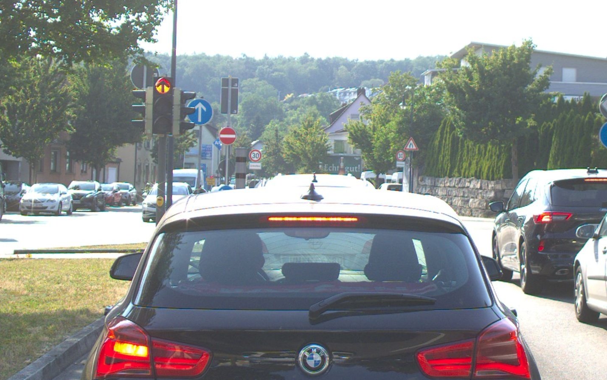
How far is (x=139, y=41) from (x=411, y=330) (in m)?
12.6

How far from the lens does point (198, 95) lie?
94.9 ft

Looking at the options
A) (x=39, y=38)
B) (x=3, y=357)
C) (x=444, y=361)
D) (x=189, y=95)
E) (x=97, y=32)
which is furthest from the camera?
(x=189, y=95)

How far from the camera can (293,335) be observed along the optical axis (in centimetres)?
491

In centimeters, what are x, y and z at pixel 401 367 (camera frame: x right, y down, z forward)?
(33, 59, 488)

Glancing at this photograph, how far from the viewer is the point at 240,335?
4826 millimetres

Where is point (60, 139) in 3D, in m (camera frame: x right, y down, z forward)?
(-13.25, -2.74, 79.50)

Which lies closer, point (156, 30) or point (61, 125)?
point (156, 30)

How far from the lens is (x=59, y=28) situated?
1640 centimetres

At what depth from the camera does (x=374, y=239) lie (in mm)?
5237

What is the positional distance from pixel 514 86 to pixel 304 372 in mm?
57030

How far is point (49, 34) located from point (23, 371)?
6.79 metres

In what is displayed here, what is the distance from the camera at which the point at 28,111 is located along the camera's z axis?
76412mm

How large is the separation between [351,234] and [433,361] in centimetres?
65

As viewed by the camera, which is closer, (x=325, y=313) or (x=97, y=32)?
(x=325, y=313)

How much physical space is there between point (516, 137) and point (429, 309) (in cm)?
5686

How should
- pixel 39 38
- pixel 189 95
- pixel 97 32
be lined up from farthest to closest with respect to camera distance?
pixel 189 95, pixel 97 32, pixel 39 38

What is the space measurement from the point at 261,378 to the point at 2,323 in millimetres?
8962

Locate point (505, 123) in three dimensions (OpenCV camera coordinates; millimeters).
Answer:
(8570, -2790, 61656)

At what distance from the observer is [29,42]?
630 inches

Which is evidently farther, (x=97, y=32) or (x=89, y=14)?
(x=97, y=32)

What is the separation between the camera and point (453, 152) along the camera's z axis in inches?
3138

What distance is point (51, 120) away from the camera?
77892 millimetres
